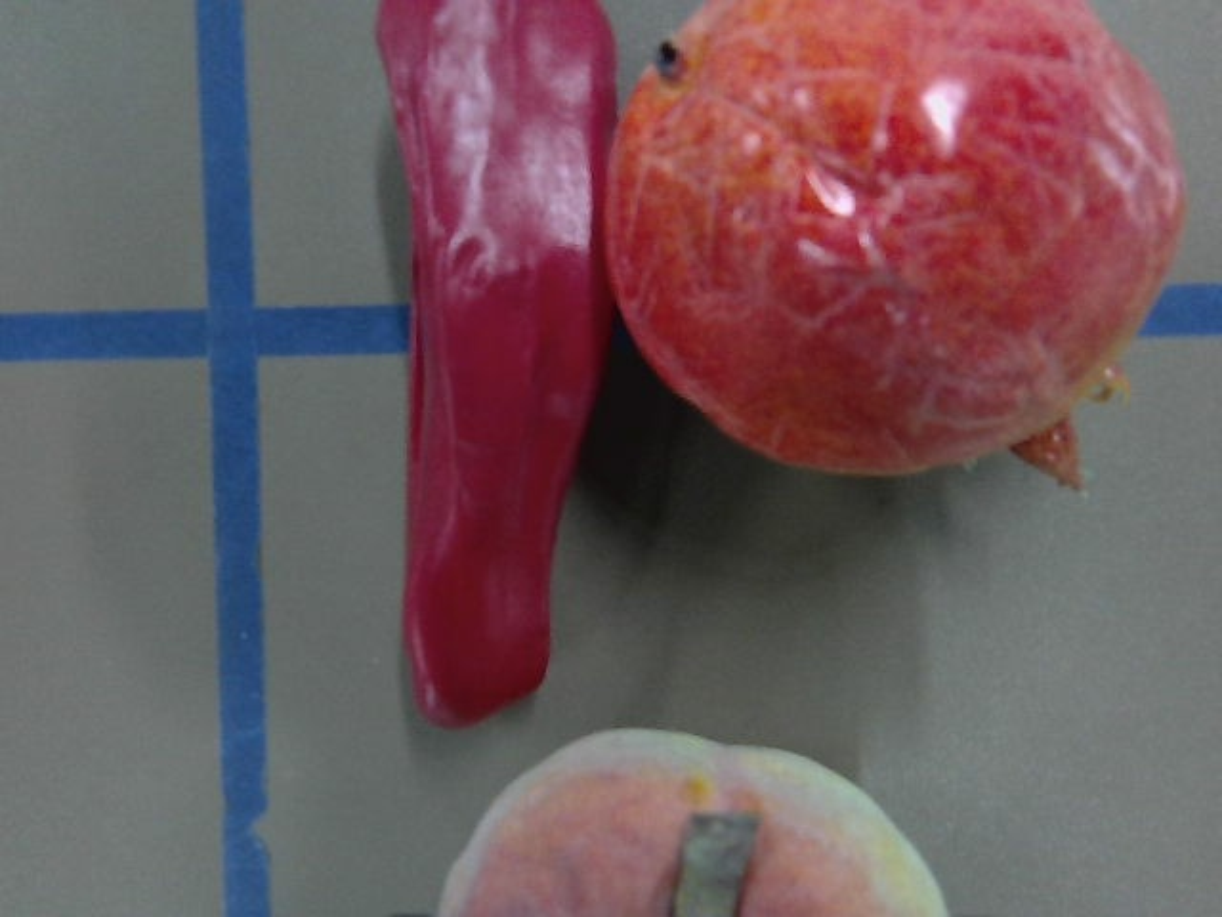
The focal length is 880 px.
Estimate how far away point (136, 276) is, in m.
0.182
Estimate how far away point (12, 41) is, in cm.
18.1
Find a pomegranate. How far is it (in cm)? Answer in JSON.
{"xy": [898, 214], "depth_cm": 9.7}
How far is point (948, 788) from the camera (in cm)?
17.6
